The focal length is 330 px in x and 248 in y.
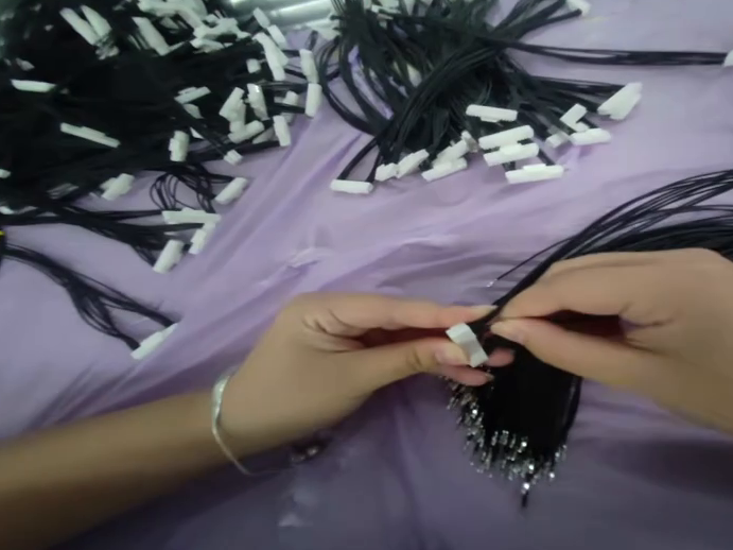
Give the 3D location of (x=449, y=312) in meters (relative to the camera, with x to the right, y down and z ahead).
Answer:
(0.033, 0.020, 0.131)

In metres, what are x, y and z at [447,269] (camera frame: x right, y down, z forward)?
(0.049, -0.005, 0.199)

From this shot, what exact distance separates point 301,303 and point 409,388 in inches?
3.22

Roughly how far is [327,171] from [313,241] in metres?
0.085

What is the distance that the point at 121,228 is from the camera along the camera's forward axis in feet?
1.093

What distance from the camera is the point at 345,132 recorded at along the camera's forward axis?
0.952 feet

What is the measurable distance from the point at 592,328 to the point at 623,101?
21.5 cm

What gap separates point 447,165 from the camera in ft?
0.721

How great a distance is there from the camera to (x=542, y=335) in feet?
0.367

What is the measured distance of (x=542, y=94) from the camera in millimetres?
212

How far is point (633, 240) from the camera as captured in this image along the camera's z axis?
0.152 m

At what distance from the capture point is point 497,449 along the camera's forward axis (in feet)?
0.483

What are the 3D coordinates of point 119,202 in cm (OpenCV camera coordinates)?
(-20.3, -8.3, 34.8)

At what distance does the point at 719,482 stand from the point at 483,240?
182mm

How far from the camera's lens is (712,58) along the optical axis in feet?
0.577

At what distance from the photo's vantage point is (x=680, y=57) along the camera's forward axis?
0.186 meters
